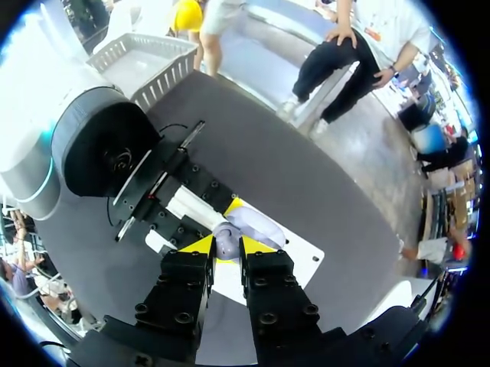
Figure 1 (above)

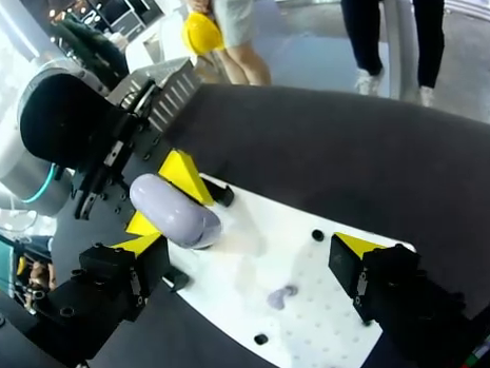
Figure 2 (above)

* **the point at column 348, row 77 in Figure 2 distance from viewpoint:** 116.4 centimetres
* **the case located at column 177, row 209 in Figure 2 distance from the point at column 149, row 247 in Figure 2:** 2.7 centimetres
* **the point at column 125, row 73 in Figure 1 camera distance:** 29.6 centimetres
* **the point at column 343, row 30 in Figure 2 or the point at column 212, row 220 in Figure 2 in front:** the point at column 212, row 220 in Figure 2
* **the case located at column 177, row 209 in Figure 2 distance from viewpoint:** 11.2 centimetres
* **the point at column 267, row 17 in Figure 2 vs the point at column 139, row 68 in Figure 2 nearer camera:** the point at column 139, row 68 in Figure 2
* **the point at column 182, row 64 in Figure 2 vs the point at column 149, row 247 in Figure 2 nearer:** the point at column 149, row 247 in Figure 2
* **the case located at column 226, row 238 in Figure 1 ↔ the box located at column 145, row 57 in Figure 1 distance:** 50.7 centimetres
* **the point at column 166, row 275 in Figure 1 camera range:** 6.9 centimetres
